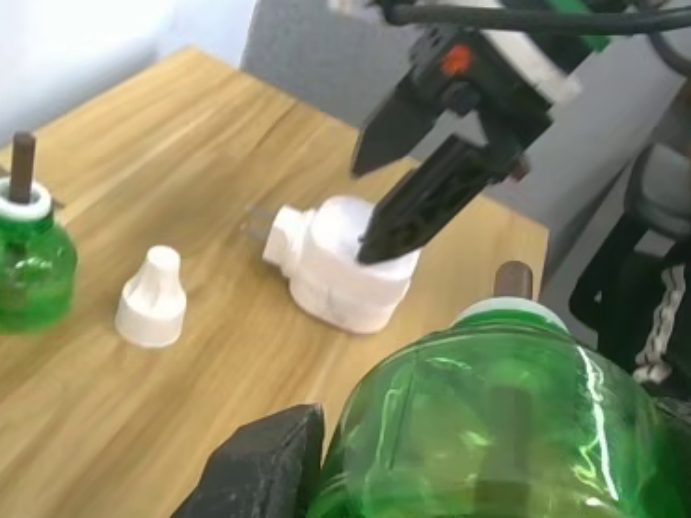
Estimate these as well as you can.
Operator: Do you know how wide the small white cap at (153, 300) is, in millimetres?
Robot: 24 mm
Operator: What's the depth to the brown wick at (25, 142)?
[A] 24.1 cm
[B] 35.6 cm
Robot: A
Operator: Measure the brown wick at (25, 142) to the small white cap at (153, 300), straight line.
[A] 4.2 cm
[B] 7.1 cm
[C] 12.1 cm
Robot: B
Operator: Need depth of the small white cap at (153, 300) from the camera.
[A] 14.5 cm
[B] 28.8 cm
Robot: B
